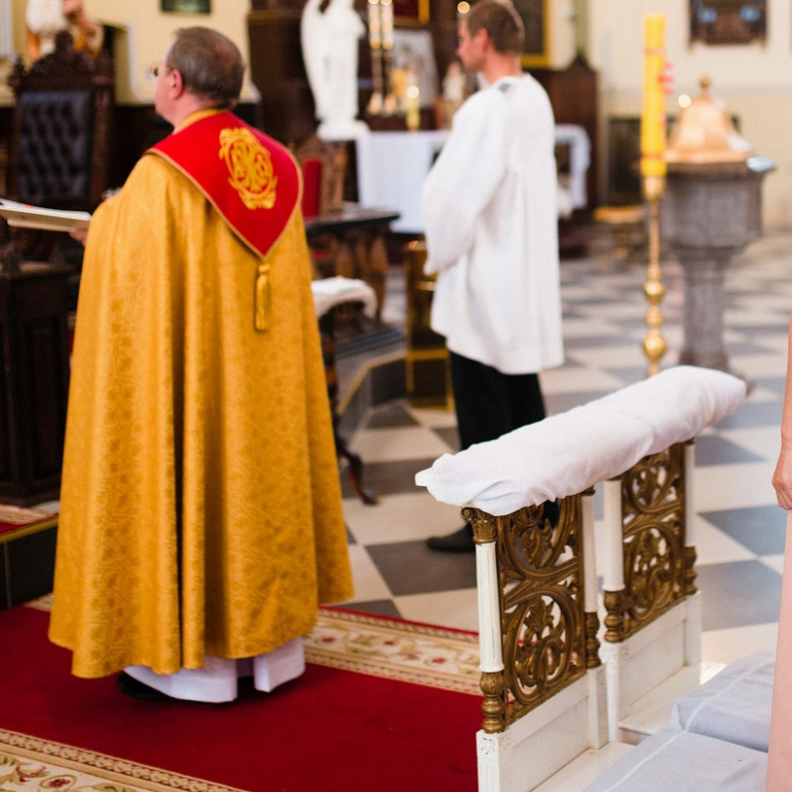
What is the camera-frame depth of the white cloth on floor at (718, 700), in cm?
248.2
